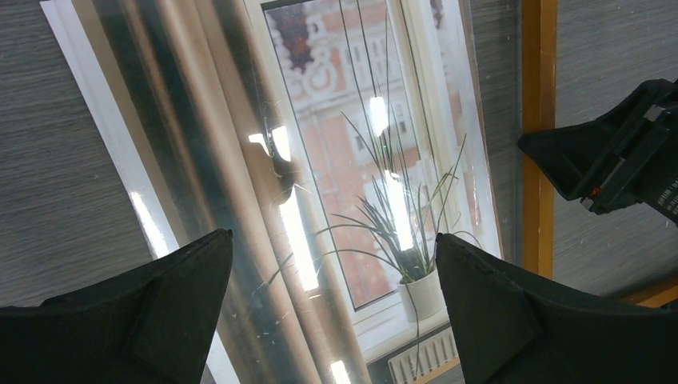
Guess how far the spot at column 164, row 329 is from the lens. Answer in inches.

About 3.6 inches.

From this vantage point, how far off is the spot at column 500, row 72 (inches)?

About 12.9 inches.

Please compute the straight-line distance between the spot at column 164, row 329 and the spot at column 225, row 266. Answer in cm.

About 5.0 centimeters.

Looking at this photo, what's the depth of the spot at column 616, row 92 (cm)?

About 38.9 centimeters.

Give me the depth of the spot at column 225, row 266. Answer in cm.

About 14.0 centimeters.

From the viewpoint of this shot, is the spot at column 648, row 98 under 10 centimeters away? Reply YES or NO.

NO.

